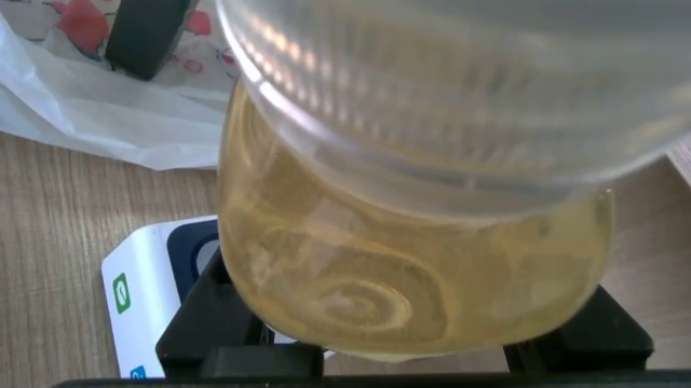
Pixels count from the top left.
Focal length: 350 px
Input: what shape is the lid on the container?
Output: it's round, with ridges around the side.
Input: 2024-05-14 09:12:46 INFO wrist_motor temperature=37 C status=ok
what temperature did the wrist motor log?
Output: 37 C
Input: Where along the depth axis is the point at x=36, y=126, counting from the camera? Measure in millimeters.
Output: 190
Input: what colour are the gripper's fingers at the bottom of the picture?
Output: they're black.
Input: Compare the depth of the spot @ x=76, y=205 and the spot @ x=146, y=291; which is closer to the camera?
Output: spot @ x=146, y=291
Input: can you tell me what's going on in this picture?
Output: a see-through container with a ridged lid is held up close to the camera, above a black gripper. behind it is a wood-grain surface with a white and dark blue box on it. there's also some whitish sheet material with red patterns in the top left, with a black object on it.
